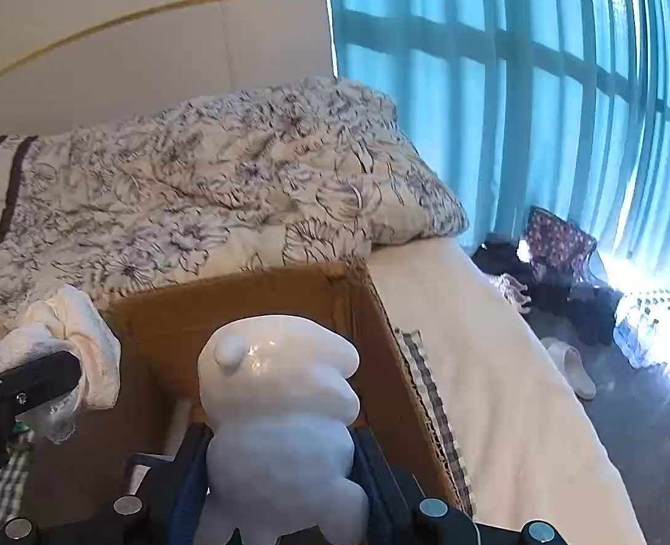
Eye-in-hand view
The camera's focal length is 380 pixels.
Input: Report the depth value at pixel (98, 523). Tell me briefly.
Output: Looks like 2.1 inches.
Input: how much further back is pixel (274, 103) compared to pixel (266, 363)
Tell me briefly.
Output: 24.1 inches.
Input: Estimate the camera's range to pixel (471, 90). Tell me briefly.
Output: Roughly 50.3 inches.
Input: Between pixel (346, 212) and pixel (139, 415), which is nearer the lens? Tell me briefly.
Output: Pixel (139, 415) is closer.
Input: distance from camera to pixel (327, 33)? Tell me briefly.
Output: 41.9 inches or so.
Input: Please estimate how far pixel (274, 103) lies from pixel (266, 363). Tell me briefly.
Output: The distance is about 28.4 inches.
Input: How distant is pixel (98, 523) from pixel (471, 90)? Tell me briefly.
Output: ~61.1 inches
